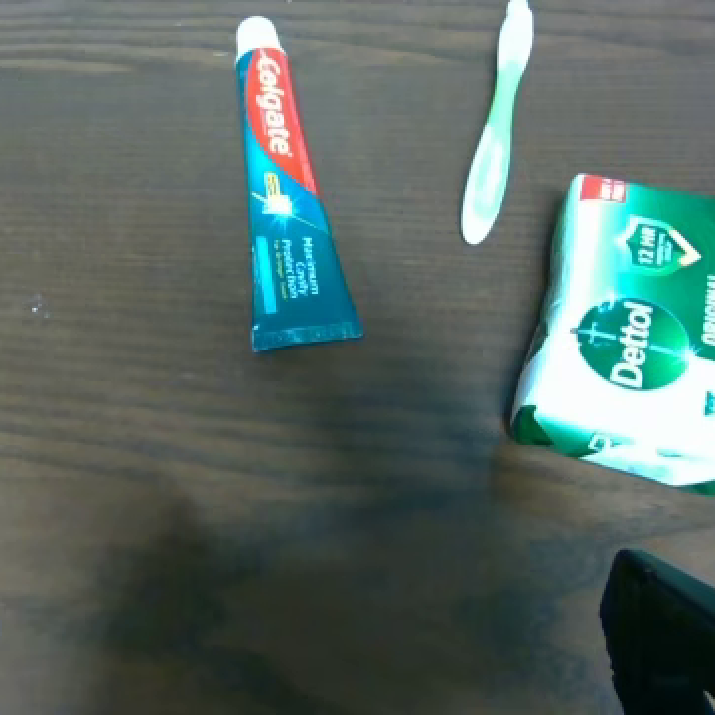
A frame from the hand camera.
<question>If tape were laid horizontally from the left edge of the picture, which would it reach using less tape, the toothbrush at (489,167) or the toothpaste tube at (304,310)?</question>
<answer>the toothpaste tube</answer>
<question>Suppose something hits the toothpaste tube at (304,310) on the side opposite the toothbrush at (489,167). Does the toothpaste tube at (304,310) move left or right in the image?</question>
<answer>right</answer>
